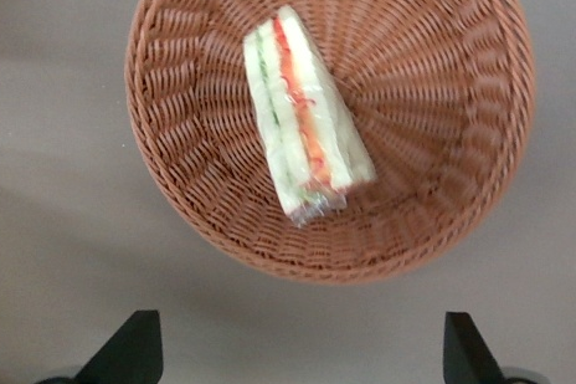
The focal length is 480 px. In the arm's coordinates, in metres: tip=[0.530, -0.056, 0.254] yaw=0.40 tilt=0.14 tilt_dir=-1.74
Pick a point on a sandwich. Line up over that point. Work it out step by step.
Sandwich: pixel (304, 126)
Spot straight below the gripper: (337, 191)
Offset right in the picture ≈ -0.021 m
Offset up in the picture ≈ 0.034 m
Picture right, in the arm's axes = (cos(yaw), sin(yaw)) = (cos(0.40), sin(0.40)) = (0.921, 0.389)
Picture up, in the arm's axes = (-sin(yaw), cos(yaw)) = (-0.389, 0.921)
Move = offset right * picture right + offset up * picture up = -0.021 * (0.921, 0.389) + 0.034 * (-0.389, 0.921) = (-0.033, 0.023) m
Target = tip + move = (0.530, -0.056) + (-0.033, 0.023) = (0.497, -0.033) m
Distance to move = sqrt((-0.033)^2 + 0.023^2) = 0.040 m
Lined up before moving (within 0.02 m)? 0.040 >= 0.02, so no
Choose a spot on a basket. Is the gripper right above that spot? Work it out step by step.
Basket: pixel (438, 46)
Spot straight below the gripper: (337, 191)
Offset right in the picture ≈ 0.070 m
Offset up in the picture ≈ 0.078 m
Picture right, in the arm's axes = (cos(yaw), sin(yaw)) = (cos(0.40), sin(0.40)) = (0.921, 0.389)
Picture up, in the arm's axes = (-sin(yaw), cos(yaw)) = (-0.389, 0.921)
Move = offset right * picture right + offset up * picture up = 0.070 * (0.921, 0.389) + 0.078 * (-0.389, 0.921) = (0.034, 0.099) m
Target = tip + move = (0.530, -0.056) + (0.034, 0.099) = (0.564, 0.043) m
Distance to move = sqrt(0.034^2 + 0.099^2) = 0.105 m
Lined up (within 0.02 m)? 0.105 >= 0.02, so no
